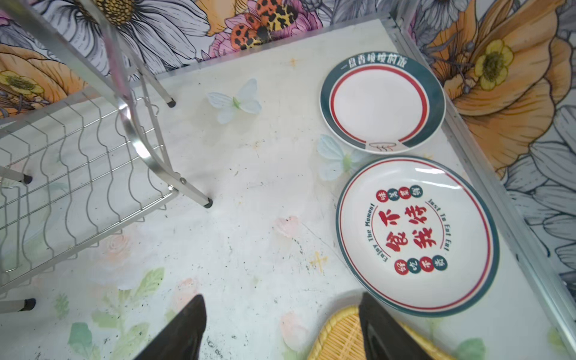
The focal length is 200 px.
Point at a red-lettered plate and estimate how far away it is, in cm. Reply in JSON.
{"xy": [417, 233], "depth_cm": 29.2}
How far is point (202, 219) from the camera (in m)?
0.333
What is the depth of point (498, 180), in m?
0.318
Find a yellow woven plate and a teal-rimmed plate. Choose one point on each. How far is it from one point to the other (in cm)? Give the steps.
Yellow woven plate: pixel (339, 336), depth ≈ 24.4 cm
Teal-rimmed plate: pixel (383, 102), depth ≈ 36.6 cm
Offset in the image plane ≈ 33.3 cm
Depth offset = 36.6 − 24.4 = 12.2 cm
Total distance = √(offset in the image plane² + depth offset²) = √(33.3² + 12.2²) = 35.5 cm
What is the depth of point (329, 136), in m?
0.360
